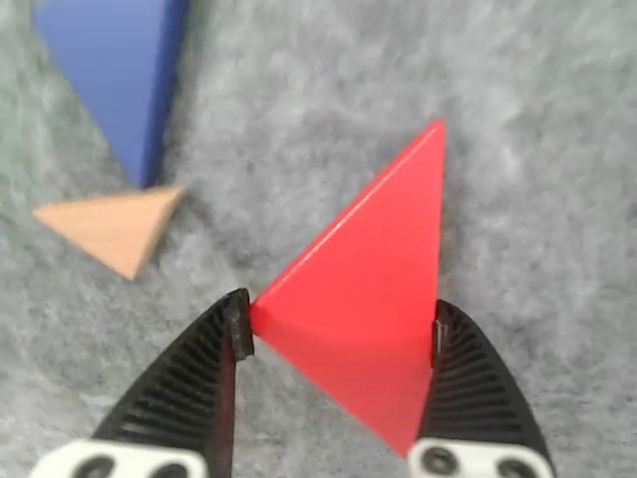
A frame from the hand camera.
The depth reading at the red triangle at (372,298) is 4.7 in.
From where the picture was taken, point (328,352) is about 5.0 in away.
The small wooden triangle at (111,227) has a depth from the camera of 5.2 in.
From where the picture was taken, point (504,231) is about 4.8 in away.
